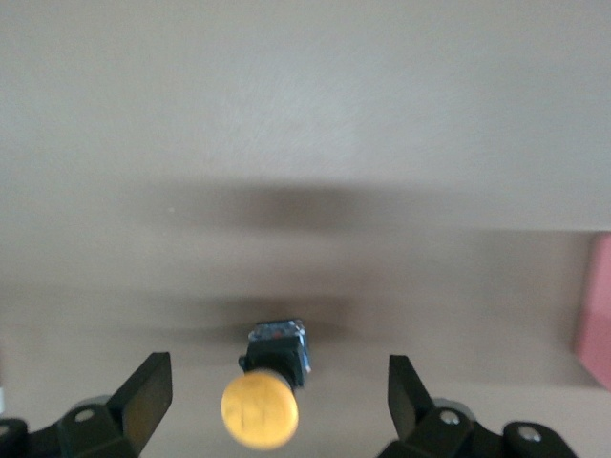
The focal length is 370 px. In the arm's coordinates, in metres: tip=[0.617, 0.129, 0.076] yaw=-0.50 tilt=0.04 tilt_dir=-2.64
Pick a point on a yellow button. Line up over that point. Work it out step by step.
Yellow button: pixel (263, 401)
Going straight down, the gripper lands at: (293, 301)
Gap right in the image ≈ -0.010 m
Gap up in the image ≈ -0.023 m
Image right, in the arm's axes = (cos(yaw), sin(yaw)) = (cos(-0.50), sin(-0.50)) = (0.878, -0.479)
Image up, in the arm's axes = (-sin(yaw), cos(yaw)) = (0.479, 0.878)
Move = gap right × image right + gap up × image up = -0.010 × (0.878, -0.479) + (-0.023) × (0.479, 0.878) = (-0.020, -0.015) m
New position = tip + move = (0.617, 0.129) + (-0.020, -0.015) = (0.597, 0.114) m
Distance to move = √((-0.020)² + (-0.015)²) = 0.025 m
Lined up before moving (within 0.02 m)? 0.025 ≥ 0.02, so no
